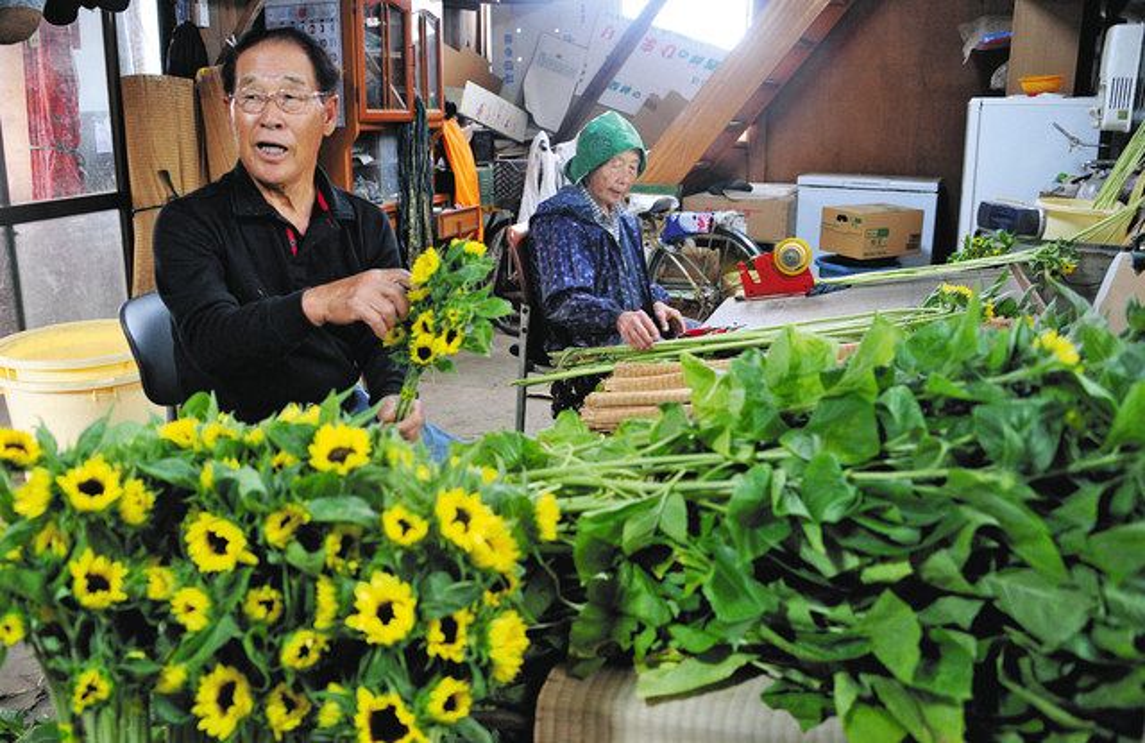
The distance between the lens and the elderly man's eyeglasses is 2.35 metres.
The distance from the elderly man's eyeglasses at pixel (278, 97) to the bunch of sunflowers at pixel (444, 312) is 0.59 metres.
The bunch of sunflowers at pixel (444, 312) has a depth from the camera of 1.97 metres.
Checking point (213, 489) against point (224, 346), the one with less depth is point (213, 489).
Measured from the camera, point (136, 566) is 1.72 metres away.
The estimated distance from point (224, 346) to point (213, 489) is 0.60 metres.
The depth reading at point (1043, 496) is 1.71 metres.
